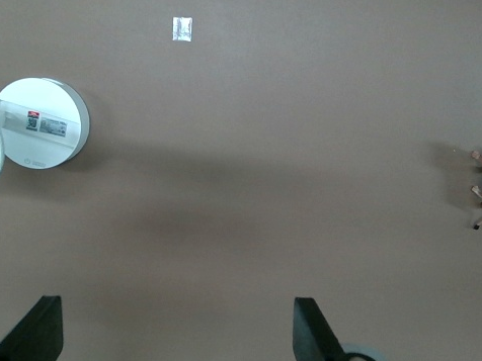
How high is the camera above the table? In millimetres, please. 529
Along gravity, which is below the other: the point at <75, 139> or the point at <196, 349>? point at <196, 349>
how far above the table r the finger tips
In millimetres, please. 379
